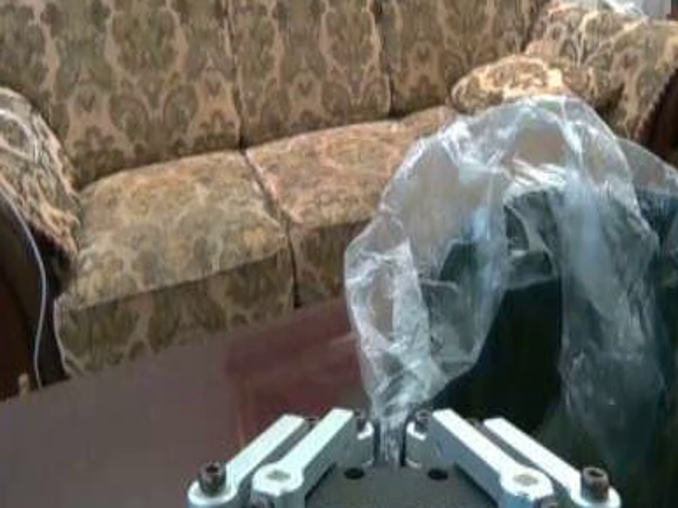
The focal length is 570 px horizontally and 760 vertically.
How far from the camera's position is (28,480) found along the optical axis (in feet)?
2.38

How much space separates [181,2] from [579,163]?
166.5 cm

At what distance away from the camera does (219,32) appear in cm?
175.7

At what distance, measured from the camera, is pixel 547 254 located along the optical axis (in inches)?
9.40

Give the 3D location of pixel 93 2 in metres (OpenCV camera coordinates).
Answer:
(-0.704, -0.543, 1.615)

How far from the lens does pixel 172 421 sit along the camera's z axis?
792mm

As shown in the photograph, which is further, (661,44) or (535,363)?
(661,44)

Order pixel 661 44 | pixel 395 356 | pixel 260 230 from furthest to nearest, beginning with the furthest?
pixel 661 44 > pixel 260 230 > pixel 395 356

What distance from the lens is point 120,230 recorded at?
1364mm

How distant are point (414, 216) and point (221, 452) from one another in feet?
1.90

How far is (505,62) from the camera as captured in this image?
1.89 metres

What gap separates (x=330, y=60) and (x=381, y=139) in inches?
11.68

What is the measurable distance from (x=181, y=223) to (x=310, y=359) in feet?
2.04

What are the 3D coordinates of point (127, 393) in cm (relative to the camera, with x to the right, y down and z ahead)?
(-30.9, 15.1, 84.4)

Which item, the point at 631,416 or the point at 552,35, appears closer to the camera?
the point at 631,416

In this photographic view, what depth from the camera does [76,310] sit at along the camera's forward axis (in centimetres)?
121.2

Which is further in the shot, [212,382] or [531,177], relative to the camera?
[212,382]

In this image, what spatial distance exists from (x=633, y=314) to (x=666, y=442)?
0.05m

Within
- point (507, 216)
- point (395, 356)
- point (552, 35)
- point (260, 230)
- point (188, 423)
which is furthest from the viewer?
point (552, 35)

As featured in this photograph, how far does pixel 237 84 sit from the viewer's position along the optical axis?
179.1cm

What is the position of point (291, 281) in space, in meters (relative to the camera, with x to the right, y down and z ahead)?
(-0.112, 0.046, 1.359)

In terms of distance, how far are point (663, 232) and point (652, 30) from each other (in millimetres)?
1717

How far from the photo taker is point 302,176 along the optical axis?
61.04 inches
